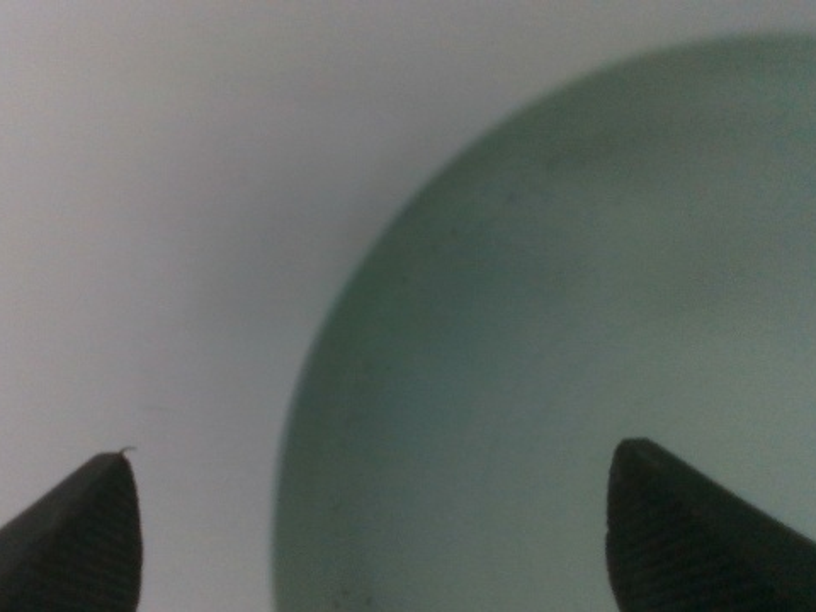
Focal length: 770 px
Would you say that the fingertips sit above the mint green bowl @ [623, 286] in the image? no
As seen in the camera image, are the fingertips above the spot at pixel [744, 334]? no
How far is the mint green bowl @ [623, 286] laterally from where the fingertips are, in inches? 2.1 in right
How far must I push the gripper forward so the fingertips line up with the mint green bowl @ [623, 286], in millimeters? 54 mm
